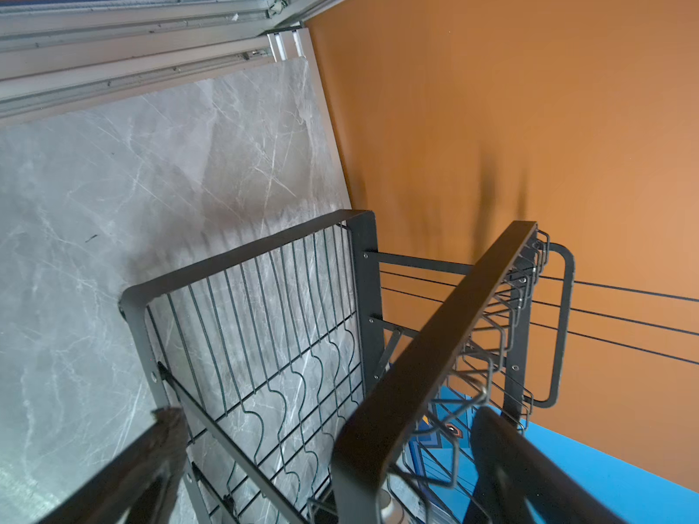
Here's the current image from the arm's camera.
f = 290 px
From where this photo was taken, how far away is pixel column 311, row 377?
It's 41.7 cm away.
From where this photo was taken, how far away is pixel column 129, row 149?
It's 22.4 cm away.
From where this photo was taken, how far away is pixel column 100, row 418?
It's 23.2 cm away.
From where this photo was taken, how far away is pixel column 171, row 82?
It's 24.4 cm away.
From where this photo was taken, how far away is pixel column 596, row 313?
It's 35.6 cm away.
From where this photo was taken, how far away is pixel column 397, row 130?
It's 37.6 cm away.
